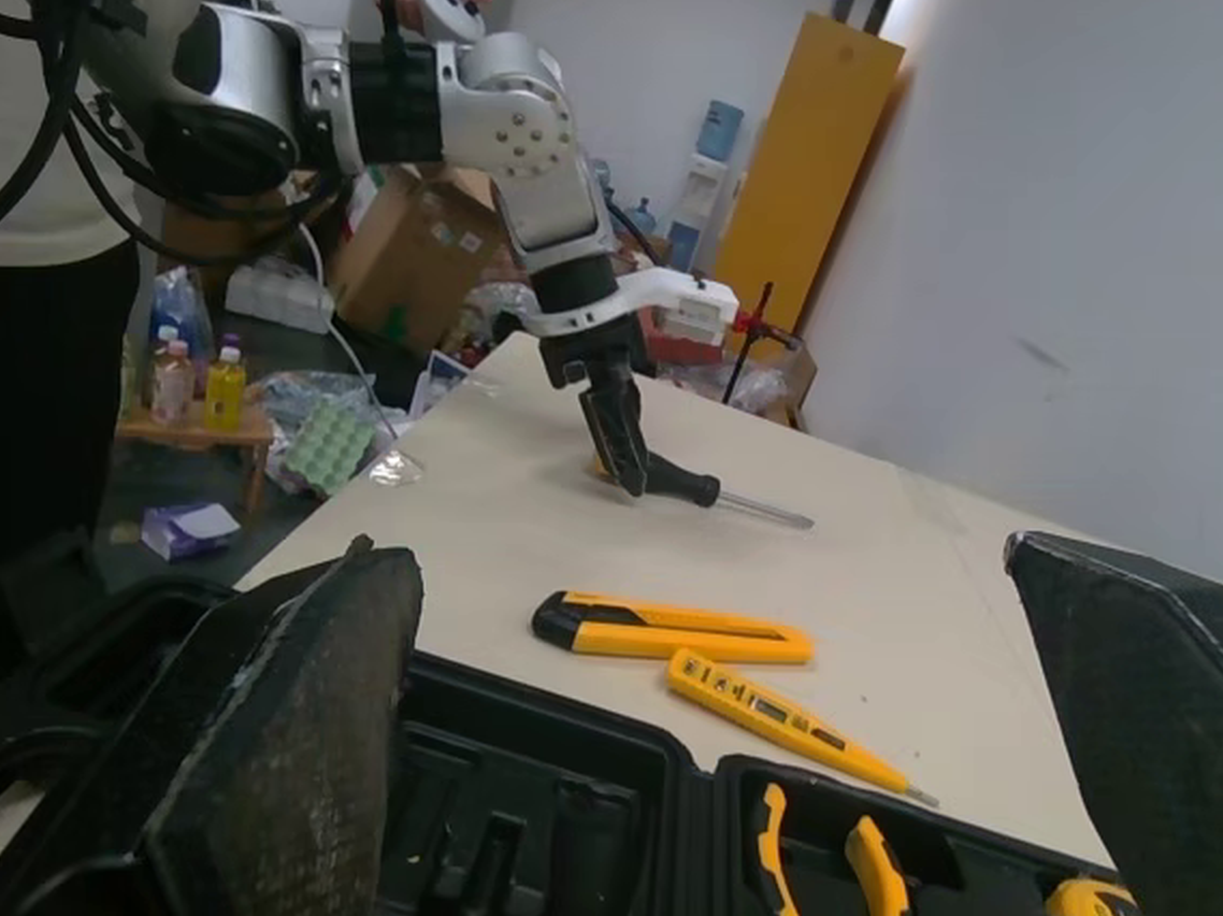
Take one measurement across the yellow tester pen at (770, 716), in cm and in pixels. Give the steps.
Physical size ≈ 12.0 cm
Edge pixels: (671, 665), (937, 802)
Apparent size = √((937 - 671)² + (802 - 665)²) = 299 px
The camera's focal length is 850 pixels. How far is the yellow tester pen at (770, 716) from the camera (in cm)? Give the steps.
Depth = focal length · physical size / apparent size = 850 · 12.0 / 299 = 34.1 cm
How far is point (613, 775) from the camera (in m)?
0.28
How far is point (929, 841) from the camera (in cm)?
28.4
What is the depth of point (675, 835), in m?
0.24
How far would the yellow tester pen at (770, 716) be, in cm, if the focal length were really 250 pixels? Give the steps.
Depth = focal length · physical size / apparent size = 250 · 12.0 / 299 = 10.0 cm
